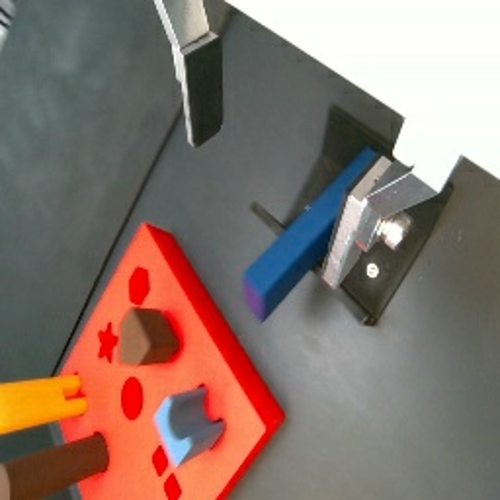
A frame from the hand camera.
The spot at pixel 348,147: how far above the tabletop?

0.02 meters

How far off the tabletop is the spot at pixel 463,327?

0.00 meters

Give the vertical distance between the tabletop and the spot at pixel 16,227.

0.10 meters

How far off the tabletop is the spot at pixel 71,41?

0.12 meters

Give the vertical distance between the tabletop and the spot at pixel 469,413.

0.00 meters

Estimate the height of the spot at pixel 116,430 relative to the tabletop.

0.05 meters

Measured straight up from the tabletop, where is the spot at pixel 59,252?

0.05 meters

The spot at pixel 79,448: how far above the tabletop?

0.08 meters

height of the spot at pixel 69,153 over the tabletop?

0.08 meters

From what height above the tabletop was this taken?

0.31 meters

